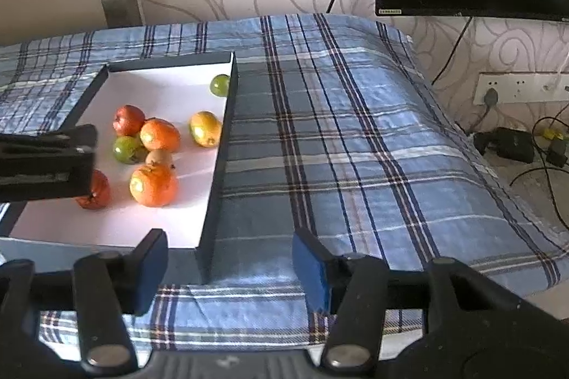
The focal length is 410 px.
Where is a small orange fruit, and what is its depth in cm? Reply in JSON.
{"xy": [154, 184], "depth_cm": 32.6}
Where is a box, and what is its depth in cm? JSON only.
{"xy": [53, 233], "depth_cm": 32.4}
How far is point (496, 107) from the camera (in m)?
0.849
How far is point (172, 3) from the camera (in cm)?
77.6
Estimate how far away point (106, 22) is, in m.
0.748
